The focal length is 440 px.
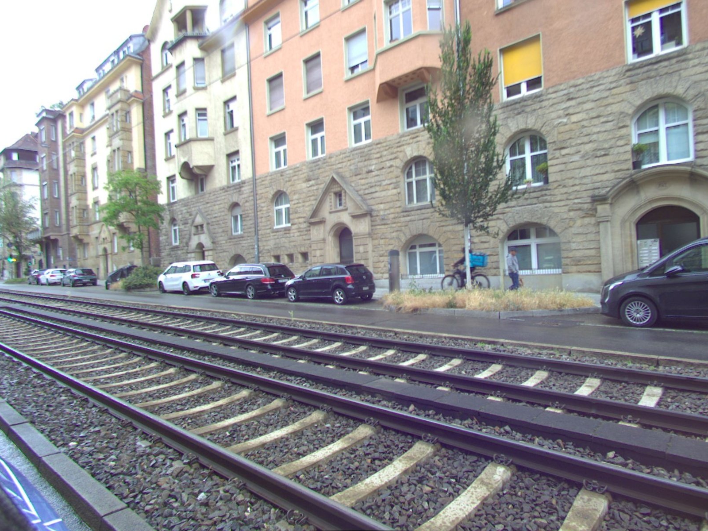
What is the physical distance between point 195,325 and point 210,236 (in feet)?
61.2

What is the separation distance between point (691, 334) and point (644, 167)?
6.80 metres

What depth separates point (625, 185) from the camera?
1320cm

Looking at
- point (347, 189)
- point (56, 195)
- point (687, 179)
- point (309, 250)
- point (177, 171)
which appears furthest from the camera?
point (56, 195)

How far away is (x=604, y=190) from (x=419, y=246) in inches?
302

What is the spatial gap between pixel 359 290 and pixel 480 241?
509 centimetres

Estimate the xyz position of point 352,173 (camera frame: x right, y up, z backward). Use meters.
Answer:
(-0.05, 4.26, -21.05)

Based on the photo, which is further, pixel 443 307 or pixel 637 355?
pixel 443 307

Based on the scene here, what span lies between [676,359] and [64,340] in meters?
13.1

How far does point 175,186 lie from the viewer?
3310cm

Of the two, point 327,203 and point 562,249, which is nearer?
point 562,249

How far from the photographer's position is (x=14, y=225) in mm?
50757

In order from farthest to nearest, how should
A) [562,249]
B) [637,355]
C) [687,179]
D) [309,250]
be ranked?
[309,250]
[562,249]
[687,179]
[637,355]

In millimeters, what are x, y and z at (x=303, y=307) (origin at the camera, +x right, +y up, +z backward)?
(-1795, -1462, -15868)

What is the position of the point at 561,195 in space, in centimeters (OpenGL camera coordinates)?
(699, 228, -1464)

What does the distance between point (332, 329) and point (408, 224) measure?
10.1m

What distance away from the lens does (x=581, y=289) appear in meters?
14.3

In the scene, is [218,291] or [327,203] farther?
[327,203]

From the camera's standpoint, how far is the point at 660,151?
13.1m

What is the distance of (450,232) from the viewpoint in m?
17.6

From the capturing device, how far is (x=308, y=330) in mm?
9527

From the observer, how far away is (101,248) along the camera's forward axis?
1711 inches

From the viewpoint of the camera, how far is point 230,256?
28364 mm
